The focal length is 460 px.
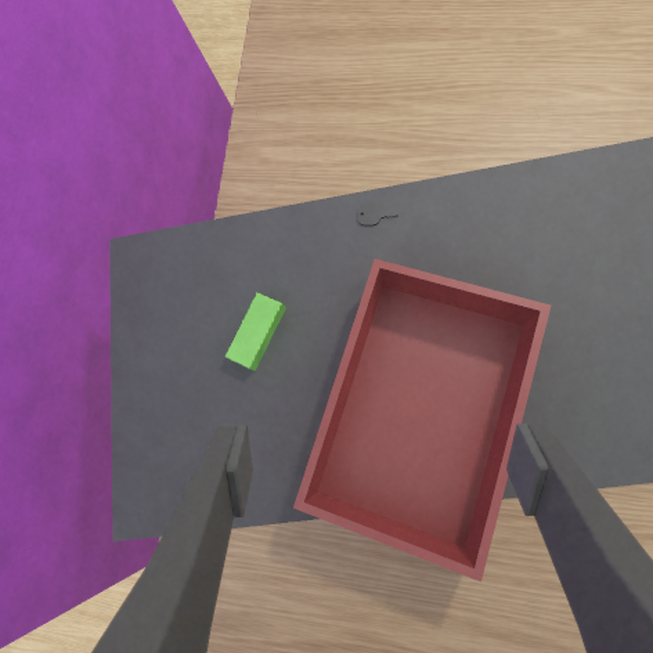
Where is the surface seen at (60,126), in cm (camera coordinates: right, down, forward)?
(-36.4, -27.5, 63.9)

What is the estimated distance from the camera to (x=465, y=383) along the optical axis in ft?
1.50

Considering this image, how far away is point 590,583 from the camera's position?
0.08m

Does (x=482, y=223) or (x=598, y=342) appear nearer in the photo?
(x=598, y=342)

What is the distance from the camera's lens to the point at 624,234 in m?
0.46

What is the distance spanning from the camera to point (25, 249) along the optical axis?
60.3 centimetres

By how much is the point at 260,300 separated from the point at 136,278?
16.4cm

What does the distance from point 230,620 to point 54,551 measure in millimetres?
397

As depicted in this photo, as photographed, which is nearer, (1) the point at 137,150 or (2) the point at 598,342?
(2) the point at 598,342

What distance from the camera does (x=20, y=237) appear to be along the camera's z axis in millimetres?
593

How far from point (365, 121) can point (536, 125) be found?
0.622ft

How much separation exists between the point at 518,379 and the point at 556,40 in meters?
0.40

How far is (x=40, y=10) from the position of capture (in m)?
0.59

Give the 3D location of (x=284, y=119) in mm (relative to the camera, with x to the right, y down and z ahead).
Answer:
(-50, -251, 556)

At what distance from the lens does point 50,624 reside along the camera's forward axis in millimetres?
1210

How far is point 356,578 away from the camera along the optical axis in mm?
445
